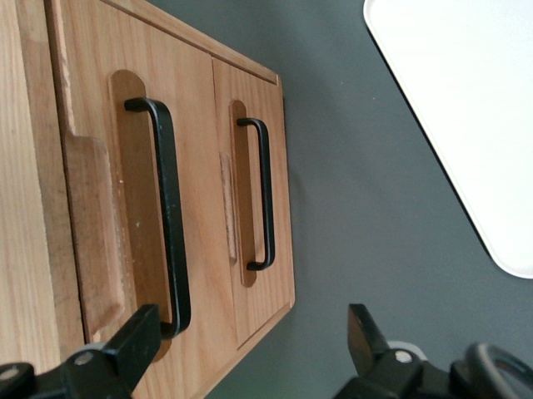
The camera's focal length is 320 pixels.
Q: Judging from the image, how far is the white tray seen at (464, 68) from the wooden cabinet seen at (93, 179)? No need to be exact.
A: 392 mm
